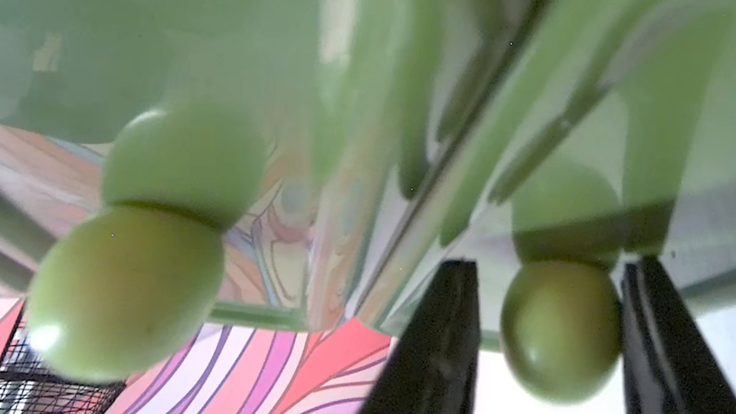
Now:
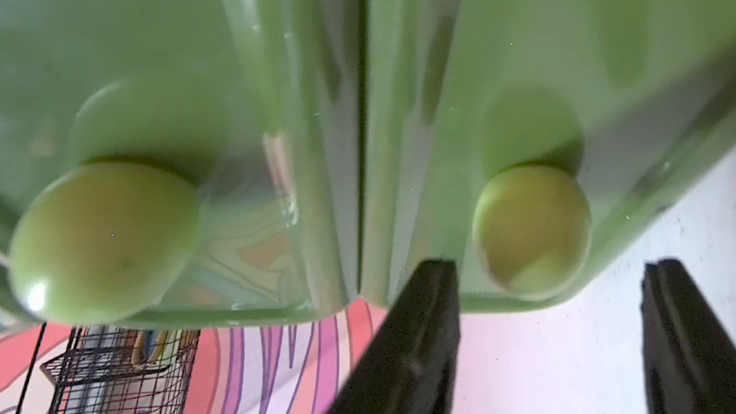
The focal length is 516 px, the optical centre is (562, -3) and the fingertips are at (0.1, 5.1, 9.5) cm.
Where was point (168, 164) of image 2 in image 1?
[198, 215]
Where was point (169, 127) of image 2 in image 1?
[207, 184]
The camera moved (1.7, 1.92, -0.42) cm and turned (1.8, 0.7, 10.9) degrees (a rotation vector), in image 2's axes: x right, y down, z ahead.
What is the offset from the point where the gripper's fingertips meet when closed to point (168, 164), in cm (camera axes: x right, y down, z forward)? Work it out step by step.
Match in image 1: (198, 215)
Lens distortion: small
Corrected for the turn = (198, 215) rotated by (-1.8, -0.7, -10.9) degrees = (233, 304)
Shift in y = 304 − 164 = 140 px
Pixels from centre = 304 − (-3) = 307 px
Depth = (focal length × move down − pixels from centre × move ahead) / shift = (516 × 1.92 − 307 × (-0.42)) / 140 = (990.72 − (-128.94)) / 140 = 1119.66 / 140 = 8.0 cm
Right of the camera ≈ -6.1 cm
Down from the camera ≈ 2.4 cm
From the fingertips = (right, down, depth) − fingertips = (-6.1, 2.4, 8.0) − (0.1, 5.1, 9.5) = (-6.2, -2.7, -1.5) cm
Is that point where the fingertips would close? no
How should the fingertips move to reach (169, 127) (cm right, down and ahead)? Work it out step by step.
Match in image 1: (207, 184)
Lens distortion: small
Corrected for the turn = (207, 184) rotated by (-1.8, -0.7, -10.9) degrees = (237, 270)
Shift in y = 270 − 127 = 143 px
Pixels from centre = 270 − (-3) = 273 px
Depth = (focal length × move down − pixels from centre × move ahead) / shift = (516 × 1.92 − 273 × (-0.42)) / 143 = (990.72 − (-114.66)) / 143 = 1105.38 / 143 = 7.7 cm
Right of the camera ≈ -5.9 cm
Down from the camera ≈ 1.8 cm
From the fingertips = (right, down, depth) − fingertips = (-5.9, 1.8, 7.7) − (0.1, 5.1, 9.5) = (-6.0, -3.3, -1.8) cm
Is that point where the fingertips would close? no
